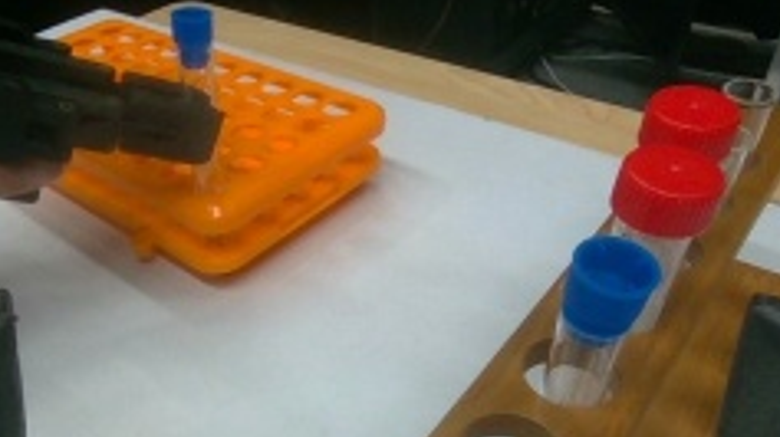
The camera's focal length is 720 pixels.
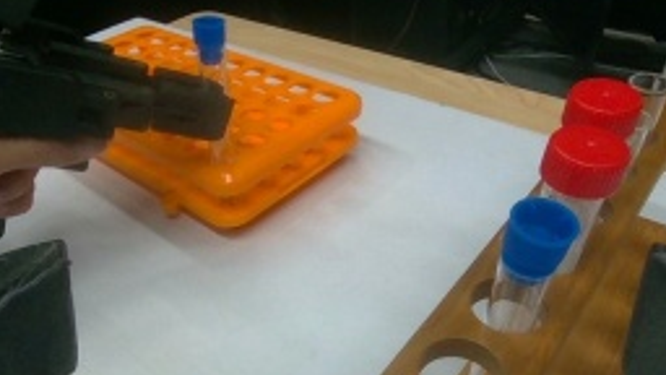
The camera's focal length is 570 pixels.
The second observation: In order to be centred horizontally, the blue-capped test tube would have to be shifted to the left.
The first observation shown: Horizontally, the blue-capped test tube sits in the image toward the right.
